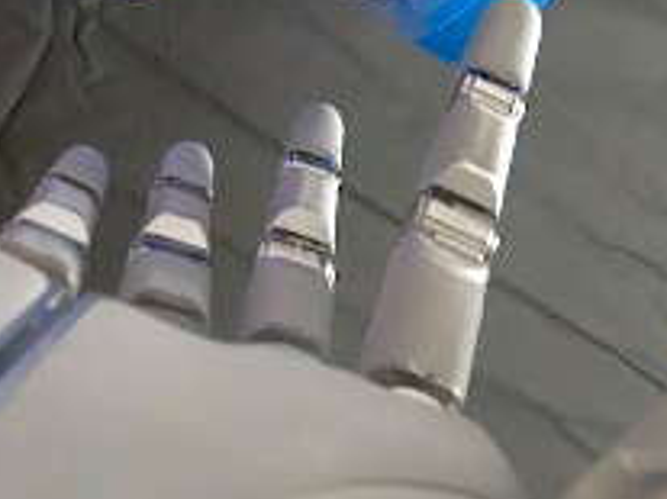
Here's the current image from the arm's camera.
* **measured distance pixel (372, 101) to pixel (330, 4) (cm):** 9.0
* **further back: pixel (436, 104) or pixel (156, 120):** pixel (436, 104)
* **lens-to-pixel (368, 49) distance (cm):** 65.3
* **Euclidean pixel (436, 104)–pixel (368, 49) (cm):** 8.2
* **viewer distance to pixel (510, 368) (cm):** 69.4
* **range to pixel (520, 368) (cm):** 69.7
